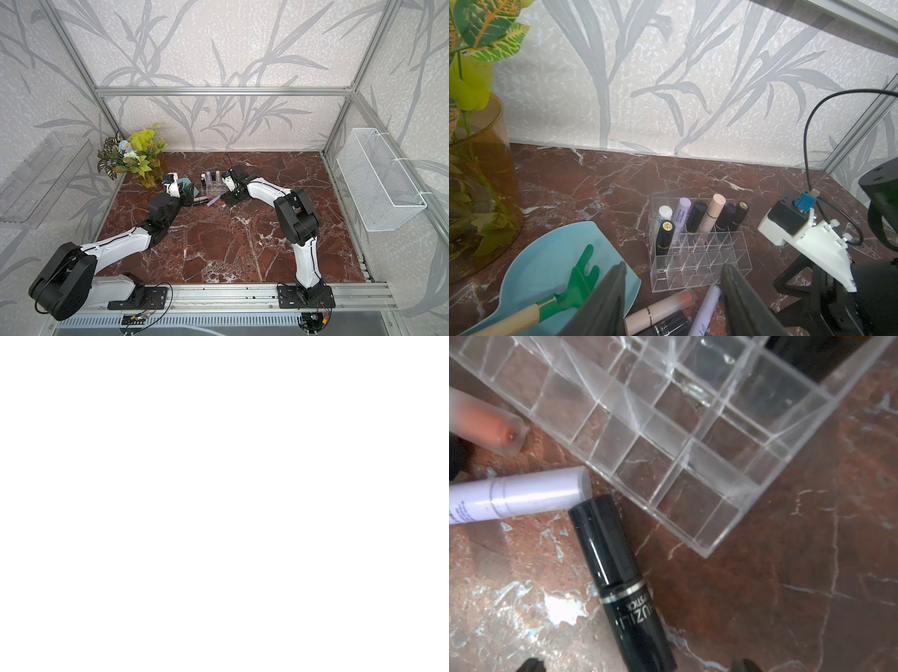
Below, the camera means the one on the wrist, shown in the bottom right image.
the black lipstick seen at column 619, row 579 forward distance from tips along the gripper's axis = 2.4 cm
